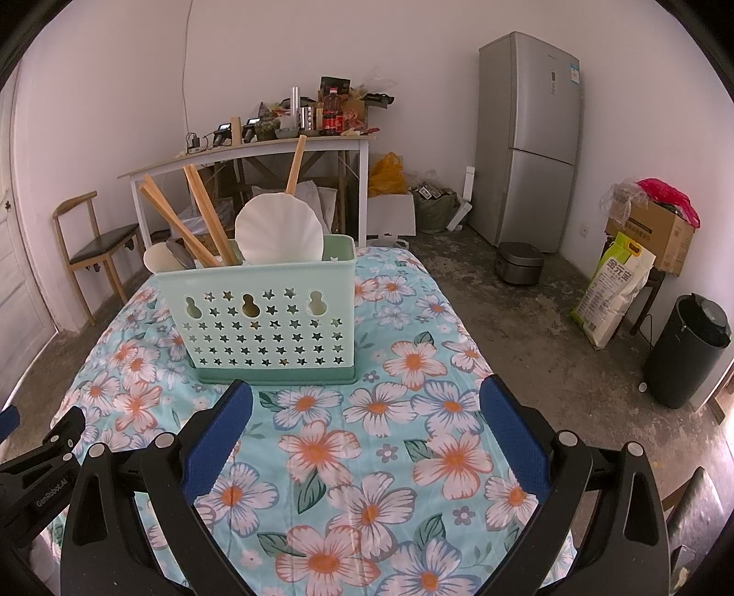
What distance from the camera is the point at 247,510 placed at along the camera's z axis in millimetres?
164

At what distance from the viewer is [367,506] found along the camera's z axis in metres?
0.177

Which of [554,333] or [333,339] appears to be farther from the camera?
[554,333]

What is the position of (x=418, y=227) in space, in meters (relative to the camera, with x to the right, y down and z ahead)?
(0.403, -0.553, 1.996)

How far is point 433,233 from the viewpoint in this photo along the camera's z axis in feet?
6.757

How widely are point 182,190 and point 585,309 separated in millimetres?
2872

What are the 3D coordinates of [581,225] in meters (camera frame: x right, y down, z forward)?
(1.604, -0.569, 1.565)

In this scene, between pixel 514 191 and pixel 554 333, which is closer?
pixel 554 333

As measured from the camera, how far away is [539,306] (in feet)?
4.190

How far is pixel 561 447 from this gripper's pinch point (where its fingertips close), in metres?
0.091

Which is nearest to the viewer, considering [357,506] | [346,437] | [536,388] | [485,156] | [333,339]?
[357,506]

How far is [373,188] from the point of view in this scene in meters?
1.786

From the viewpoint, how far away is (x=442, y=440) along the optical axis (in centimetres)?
22.7

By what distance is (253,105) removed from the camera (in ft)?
5.650

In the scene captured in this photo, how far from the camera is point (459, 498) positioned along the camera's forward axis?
0.178 metres

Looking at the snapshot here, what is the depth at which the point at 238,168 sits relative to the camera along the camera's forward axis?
1.900 meters

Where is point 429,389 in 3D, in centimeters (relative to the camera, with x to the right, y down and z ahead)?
(6.6, 8.7, 27.0)

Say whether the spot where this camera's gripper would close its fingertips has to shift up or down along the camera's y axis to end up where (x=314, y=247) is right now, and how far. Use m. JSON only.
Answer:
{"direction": "up", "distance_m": 0.079}

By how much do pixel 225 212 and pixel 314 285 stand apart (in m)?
1.370

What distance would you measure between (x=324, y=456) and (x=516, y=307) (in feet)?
4.374

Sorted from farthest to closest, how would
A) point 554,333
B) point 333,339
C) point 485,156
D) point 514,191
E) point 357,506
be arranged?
point 485,156
point 514,191
point 554,333
point 333,339
point 357,506

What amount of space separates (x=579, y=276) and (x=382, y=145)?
5.785 ft

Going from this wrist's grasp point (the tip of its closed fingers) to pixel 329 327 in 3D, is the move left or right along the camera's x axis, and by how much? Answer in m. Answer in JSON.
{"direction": "left", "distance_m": 0.031}

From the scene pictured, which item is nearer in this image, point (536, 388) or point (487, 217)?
point (536, 388)

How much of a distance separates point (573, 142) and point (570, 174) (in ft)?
0.809

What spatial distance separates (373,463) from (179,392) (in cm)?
21.3

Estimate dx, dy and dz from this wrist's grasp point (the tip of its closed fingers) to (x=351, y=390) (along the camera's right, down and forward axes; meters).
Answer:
(-0.014, 0.052, 0.148)
